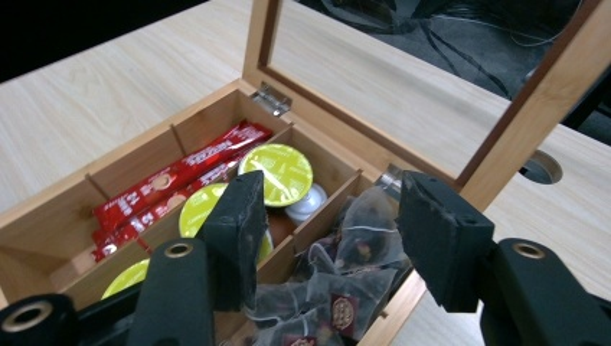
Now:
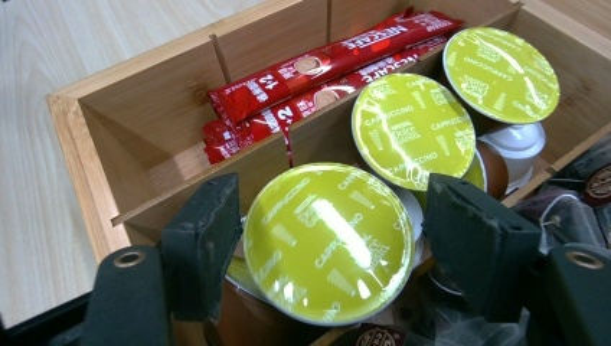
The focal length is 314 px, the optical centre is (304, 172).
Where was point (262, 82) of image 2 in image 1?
[129, 199]
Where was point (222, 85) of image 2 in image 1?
[102, 203]
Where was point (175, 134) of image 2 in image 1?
[69, 244]
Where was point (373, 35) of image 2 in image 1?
[208, 151]
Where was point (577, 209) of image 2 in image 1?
[321, 252]
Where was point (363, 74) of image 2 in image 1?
[203, 179]
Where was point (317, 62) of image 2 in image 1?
[167, 179]
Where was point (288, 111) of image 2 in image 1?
[150, 216]
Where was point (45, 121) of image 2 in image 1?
out of view
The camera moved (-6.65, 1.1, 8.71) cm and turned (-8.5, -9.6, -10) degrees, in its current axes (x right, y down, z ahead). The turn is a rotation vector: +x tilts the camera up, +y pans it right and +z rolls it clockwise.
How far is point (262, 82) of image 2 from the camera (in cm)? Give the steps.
In image 1: (129, 199)
Lens distortion: small
Without the rotation = (129, 199) rotated by (8.5, 9.6, 10) degrees = (194, 128)
Shift in x = 194 - 262 = -68 px
Pixels from centre = 194 - 304 = -110 px
Depth = (focal length × move right - pixels from centre × move ahead) / shift = (314 × (-6.65) - (-110) × 8.71) / (-68) = (-2088.1 - (-958.1)) / (-68) = -1130 / (-68) = 16.6 cm
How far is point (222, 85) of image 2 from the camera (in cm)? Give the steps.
In image 1: (102, 203)
Lens distortion: small
Without the rotation = (102, 203) rotated by (8.5, 9.6, 10) degrees = (171, 127)
Shift in x = 171 - 222 = -51 px
Pixels from centre = 171 - 304 = -133 px
Depth = (focal length × move right - pixels from centre × move ahead) / shift = (314 × (-6.65) - (-133) × 8.71) / (-51) = (-2088.1 - (-1158.43)) / (-51) = -929.67 / (-51) = 18.2 cm
